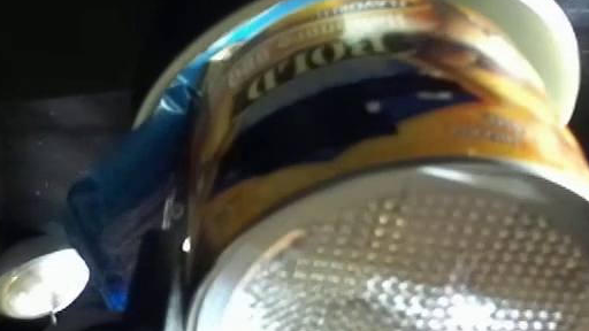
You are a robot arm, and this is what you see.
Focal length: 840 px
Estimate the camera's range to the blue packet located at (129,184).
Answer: I'd say 183 mm.
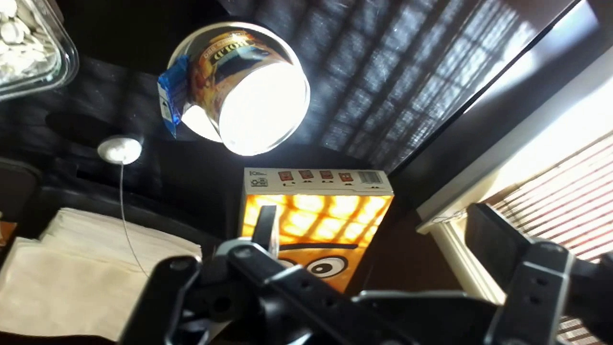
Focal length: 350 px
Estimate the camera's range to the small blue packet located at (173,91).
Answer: I'd say 273 mm.
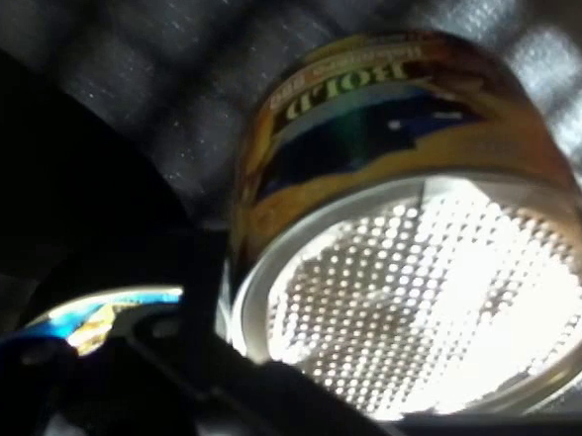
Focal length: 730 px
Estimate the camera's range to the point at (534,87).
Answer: I'd say 284 mm.
